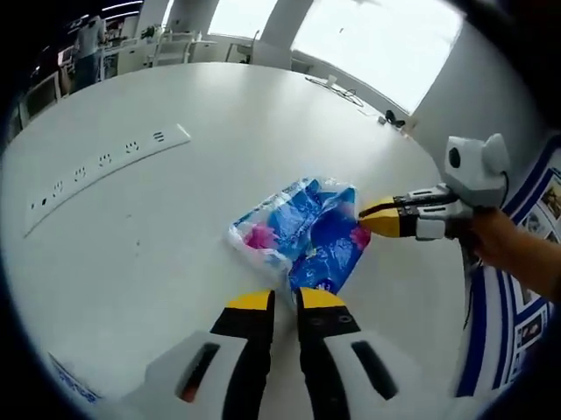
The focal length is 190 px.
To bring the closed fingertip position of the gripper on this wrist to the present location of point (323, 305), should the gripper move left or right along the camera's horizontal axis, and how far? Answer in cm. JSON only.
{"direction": "right", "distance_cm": 2.2}

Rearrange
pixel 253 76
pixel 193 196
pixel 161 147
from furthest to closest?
pixel 253 76
pixel 161 147
pixel 193 196

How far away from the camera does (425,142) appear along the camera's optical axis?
4.707 ft

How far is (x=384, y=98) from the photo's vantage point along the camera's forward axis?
5.029 feet

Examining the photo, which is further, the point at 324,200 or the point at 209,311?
the point at 324,200

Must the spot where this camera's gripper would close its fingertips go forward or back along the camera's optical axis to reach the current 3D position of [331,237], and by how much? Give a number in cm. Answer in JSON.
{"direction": "forward", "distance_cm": 4.5}

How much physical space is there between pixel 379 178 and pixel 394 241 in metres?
0.160

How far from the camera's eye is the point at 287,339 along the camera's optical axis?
0.375 ft

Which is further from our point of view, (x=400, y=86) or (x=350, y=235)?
(x=400, y=86)

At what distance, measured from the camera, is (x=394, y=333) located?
5.47 inches

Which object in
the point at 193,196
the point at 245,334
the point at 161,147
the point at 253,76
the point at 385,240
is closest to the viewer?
the point at 245,334

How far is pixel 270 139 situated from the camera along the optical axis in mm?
278

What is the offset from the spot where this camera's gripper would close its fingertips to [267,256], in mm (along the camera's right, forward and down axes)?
(-11, 11, -14)

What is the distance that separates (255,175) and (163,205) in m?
0.110

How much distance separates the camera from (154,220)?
0.133 meters

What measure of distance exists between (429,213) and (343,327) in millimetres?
157

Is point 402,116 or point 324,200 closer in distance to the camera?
point 324,200

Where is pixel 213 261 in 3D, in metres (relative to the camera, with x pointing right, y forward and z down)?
(-0.057, 0.134, 0.042)

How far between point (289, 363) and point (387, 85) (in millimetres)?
2297

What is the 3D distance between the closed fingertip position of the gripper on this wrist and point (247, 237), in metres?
0.046

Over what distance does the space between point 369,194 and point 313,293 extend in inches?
9.17

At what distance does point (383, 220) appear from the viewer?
0.563 feet

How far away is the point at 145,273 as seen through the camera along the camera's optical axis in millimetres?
104

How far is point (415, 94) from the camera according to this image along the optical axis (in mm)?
1305

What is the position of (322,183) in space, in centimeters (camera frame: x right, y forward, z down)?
(4.2, 20.9, -2.9)

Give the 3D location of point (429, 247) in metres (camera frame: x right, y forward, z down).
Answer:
(0.275, 0.266, 0.074)

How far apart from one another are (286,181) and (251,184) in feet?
0.152
